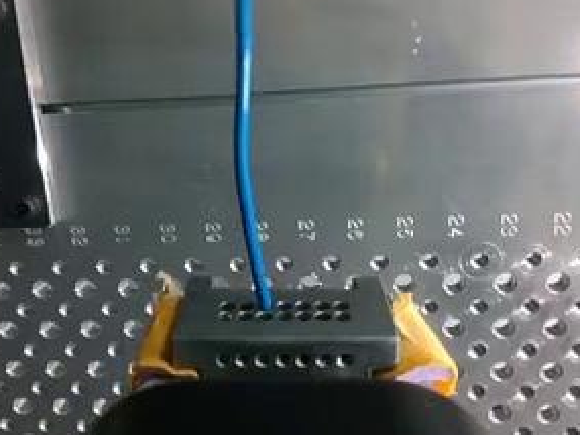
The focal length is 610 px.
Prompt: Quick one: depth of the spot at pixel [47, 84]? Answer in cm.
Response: 24.9

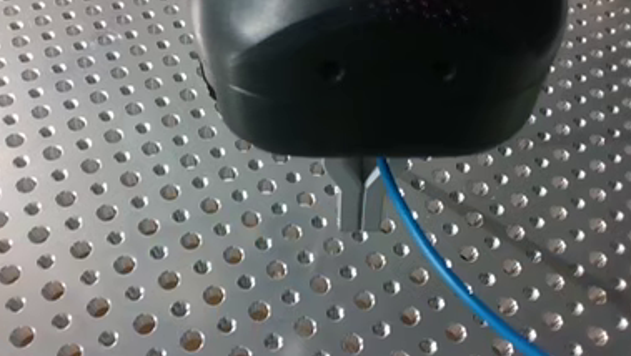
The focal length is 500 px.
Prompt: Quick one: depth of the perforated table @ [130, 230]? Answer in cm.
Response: 22.4

